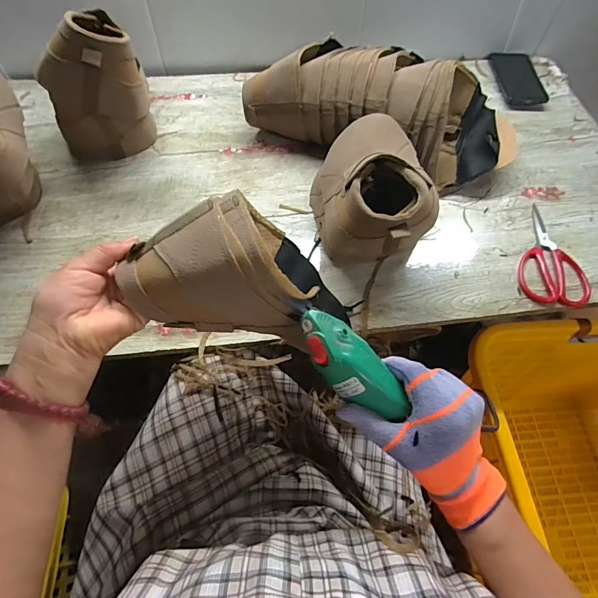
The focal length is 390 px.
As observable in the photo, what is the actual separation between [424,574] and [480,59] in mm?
1010

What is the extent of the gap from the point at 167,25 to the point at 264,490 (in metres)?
0.833

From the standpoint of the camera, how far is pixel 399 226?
1.433 feet

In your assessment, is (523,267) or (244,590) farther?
(523,267)

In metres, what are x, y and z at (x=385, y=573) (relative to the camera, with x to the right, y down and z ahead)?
(0.063, 0.201, 0.285)

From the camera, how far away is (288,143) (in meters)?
0.717

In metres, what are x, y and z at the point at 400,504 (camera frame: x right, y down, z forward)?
(0.121, 0.244, 0.463)

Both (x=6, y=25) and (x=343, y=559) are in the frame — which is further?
(x=6, y=25)

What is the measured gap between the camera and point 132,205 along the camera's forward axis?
62.9 centimetres

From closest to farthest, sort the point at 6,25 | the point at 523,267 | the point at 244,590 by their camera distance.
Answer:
the point at 244,590 → the point at 523,267 → the point at 6,25

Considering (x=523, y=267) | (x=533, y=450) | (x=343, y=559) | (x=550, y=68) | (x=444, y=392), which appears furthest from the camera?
(x=533, y=450)

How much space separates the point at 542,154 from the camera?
0.738 meters

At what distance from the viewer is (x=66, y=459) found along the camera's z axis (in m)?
0.301

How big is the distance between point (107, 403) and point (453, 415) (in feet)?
2.342

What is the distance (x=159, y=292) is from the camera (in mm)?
321

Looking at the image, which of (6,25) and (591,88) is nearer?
(6,25)

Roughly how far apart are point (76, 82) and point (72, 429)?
1.559 feet

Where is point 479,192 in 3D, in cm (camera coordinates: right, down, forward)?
(31.6, -18.7, 68.1)

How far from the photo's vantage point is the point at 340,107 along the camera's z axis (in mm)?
623

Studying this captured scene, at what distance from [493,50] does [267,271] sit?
903 mm

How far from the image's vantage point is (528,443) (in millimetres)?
990

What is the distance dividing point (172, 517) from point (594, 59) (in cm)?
127.7

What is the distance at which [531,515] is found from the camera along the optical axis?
562 millimetres
